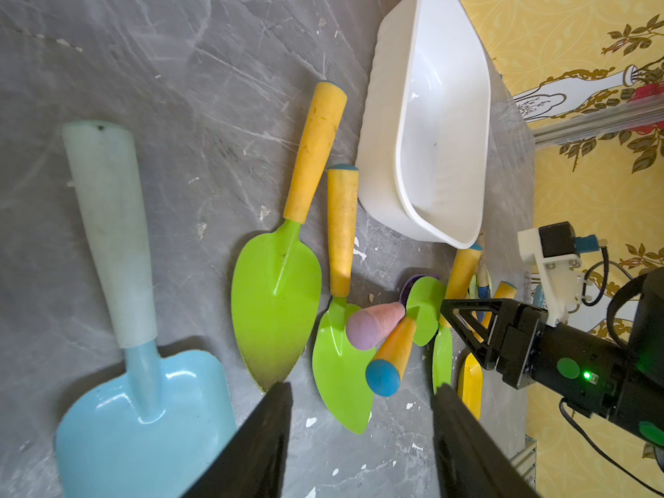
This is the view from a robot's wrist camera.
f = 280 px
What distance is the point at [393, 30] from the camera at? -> Approximately 25.7 centimeters.
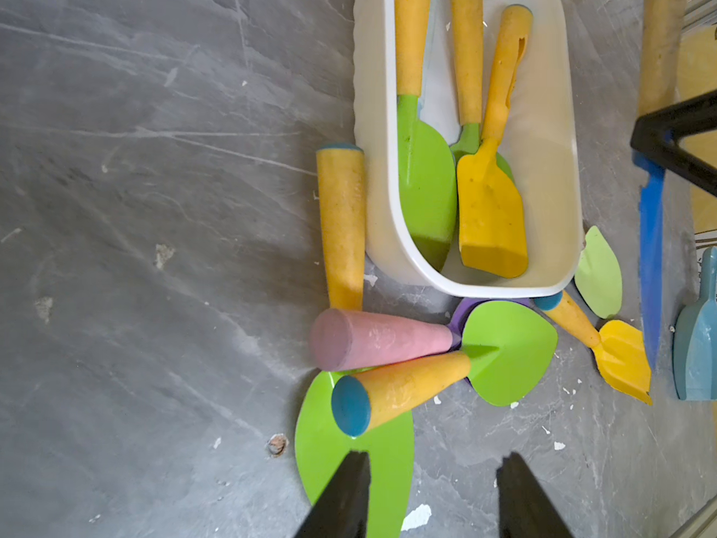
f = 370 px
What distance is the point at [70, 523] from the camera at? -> Approximately 16.7 centimeters.
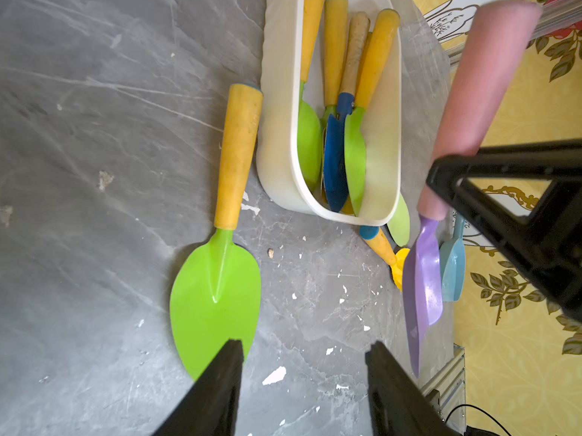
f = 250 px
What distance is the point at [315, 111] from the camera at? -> Approximately 27.8 centimeters.
